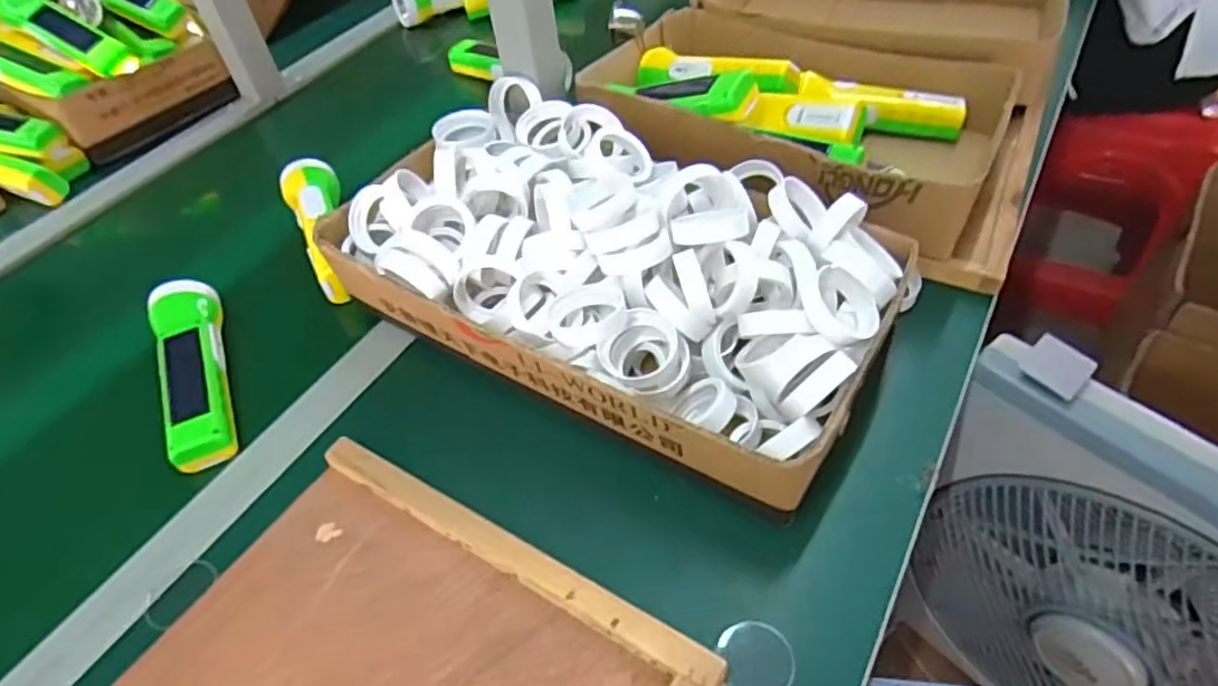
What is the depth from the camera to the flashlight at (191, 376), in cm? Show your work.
Edges: (179, 279), (205, 470)
Actual size across the view ≈ 15.2 cm
Size in pixels = sqrt((205 - 179)^2 + (470 - 279)^2) = 193 px
Focal length ≈ 700 px
Distance = focal length * actual size / size in pixels = 700 * 15.2 / 193 = 55.1 cm
